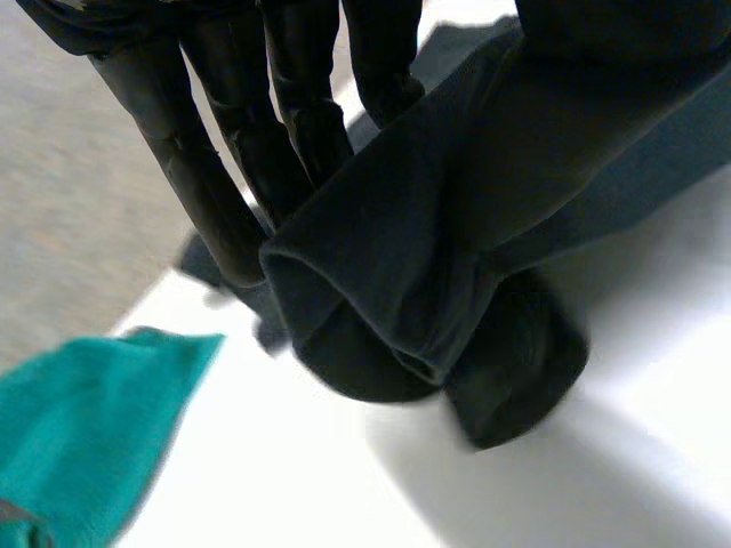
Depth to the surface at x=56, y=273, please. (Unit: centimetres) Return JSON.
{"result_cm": 64.7}
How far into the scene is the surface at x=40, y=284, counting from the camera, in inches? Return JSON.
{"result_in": 25.2}
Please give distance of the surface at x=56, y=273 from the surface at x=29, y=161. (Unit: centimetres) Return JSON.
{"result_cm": 15.8}
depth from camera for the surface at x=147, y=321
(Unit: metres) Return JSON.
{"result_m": 0.610}
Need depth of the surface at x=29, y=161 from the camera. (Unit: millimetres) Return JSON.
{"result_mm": 600}
